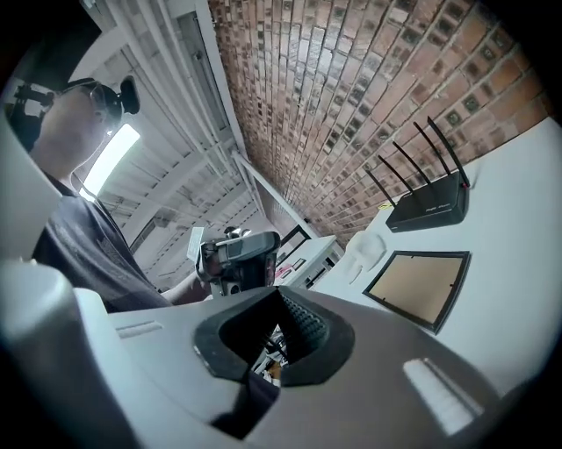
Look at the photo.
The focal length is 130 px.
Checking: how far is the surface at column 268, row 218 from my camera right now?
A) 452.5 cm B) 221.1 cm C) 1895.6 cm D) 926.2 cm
A)
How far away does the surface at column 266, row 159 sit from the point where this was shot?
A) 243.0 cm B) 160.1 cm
B)
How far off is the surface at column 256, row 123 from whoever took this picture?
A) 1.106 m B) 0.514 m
A)
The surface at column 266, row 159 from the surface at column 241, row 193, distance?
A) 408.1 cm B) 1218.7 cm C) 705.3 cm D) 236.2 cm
D)
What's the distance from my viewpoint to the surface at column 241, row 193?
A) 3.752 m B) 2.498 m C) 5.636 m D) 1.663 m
A)
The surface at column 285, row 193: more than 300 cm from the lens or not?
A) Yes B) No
B)
